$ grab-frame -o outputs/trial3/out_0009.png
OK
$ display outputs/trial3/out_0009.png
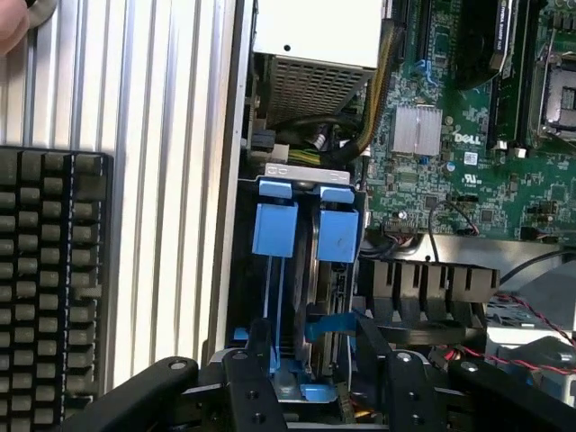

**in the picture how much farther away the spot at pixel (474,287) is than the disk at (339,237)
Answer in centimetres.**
It's 7.4 centimetres deeper.

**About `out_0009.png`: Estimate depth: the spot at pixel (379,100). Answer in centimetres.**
Somewhere near 24.7 centimetres.

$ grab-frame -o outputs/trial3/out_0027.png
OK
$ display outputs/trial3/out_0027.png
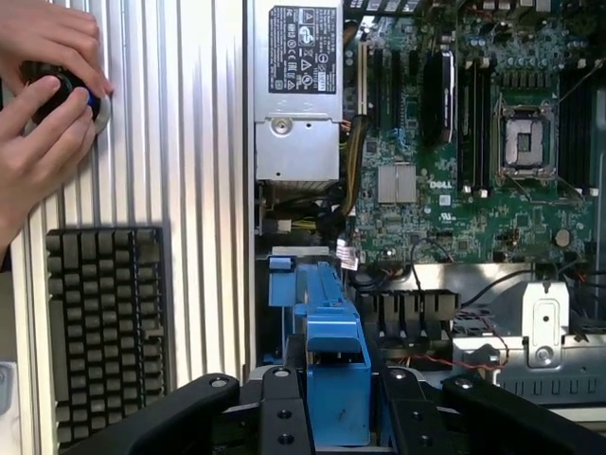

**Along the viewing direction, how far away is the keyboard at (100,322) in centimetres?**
Roughly 41.6 centimetres from the viewpoint.

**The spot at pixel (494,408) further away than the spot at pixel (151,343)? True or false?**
False.

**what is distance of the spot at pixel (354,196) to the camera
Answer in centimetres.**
Estimated at 36.0 centimetres.

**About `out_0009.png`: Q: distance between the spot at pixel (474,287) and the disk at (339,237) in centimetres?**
About 14.1 centimetres, straight-line.

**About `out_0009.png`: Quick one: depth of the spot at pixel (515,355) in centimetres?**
The camera is 23.9 centimetres from the spot at pixel (515,355).

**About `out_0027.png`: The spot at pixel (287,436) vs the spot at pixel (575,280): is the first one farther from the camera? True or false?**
False.

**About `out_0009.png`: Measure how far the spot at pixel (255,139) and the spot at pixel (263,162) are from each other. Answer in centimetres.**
Estimated: 2.9 centimetres.

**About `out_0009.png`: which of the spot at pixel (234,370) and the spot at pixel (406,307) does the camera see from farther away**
I'd go with the spot at pixel (406,307).

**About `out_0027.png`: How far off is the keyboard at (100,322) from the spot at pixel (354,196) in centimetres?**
Just about 31.4 centimetres.

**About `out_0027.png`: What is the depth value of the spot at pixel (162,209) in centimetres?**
The depth is 44.6 centimetres.

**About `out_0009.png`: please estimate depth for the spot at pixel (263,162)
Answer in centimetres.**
Estimated at 22.3 centimetres.

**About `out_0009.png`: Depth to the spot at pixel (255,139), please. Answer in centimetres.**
19.6 centimetres from the camera.

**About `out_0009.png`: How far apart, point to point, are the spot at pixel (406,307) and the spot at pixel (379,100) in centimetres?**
Straight line: 14.9 centimetres.

